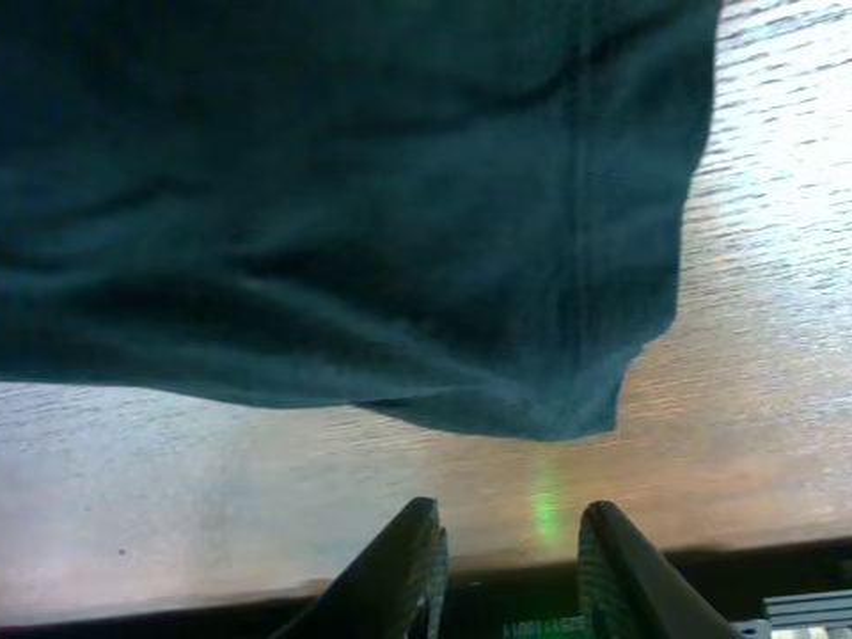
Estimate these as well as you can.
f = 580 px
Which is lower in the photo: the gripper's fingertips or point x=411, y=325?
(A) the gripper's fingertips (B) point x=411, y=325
(A)
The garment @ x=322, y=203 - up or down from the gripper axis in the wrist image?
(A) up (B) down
(A)
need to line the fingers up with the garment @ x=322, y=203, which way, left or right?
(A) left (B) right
(A)
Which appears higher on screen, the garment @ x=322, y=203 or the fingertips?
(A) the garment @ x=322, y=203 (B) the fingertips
(A)
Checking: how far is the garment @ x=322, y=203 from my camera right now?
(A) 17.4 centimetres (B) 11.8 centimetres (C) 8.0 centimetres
(B)
